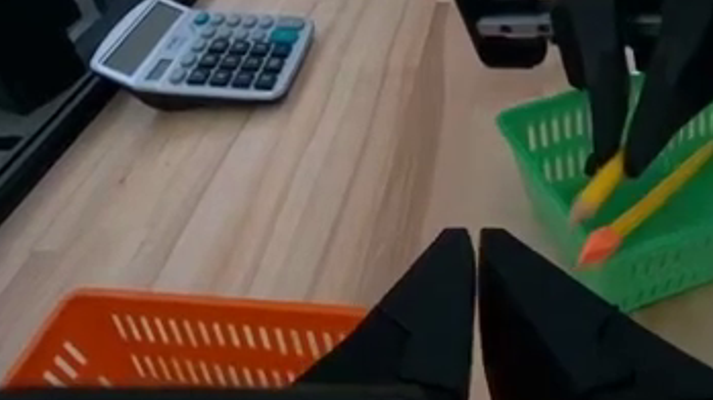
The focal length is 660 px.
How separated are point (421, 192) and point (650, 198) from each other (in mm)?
128

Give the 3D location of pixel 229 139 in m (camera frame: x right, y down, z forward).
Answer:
(-0.087, -0.043, 0.469)

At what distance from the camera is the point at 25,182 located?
0.468m

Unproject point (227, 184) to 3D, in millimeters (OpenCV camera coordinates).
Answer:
(-81, -10, 432)

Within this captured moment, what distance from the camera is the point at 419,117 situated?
1.464ft

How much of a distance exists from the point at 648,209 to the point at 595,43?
11.5 centimetres

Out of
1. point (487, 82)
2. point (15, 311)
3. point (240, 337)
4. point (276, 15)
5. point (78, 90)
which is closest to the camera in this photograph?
point (240, 337)

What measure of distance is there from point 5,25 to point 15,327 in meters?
2.074

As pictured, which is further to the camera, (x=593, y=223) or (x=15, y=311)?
(x=15, y=311)

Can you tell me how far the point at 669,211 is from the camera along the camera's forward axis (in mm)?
338

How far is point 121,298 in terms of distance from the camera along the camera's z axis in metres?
0.296

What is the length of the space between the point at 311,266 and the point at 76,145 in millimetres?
240

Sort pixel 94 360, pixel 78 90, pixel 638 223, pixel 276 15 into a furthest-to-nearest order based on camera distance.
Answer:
pixel 276 15 > pixel 78 90 > pixel 638 223 > pixel 94 360

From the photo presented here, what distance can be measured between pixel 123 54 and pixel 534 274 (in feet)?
1.608

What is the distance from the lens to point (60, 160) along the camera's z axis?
49.3 centimetres

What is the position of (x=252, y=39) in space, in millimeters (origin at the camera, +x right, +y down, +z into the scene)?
(-83, -130, 538)

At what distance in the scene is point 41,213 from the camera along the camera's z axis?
0.449 m

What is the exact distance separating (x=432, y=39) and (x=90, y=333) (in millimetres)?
334

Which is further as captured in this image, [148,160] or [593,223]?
[148,160]

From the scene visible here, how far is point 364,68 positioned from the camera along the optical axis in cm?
50.7

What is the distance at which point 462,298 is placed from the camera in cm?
7.9

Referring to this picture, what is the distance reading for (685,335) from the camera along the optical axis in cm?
28.4

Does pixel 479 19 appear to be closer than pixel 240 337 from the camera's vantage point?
No
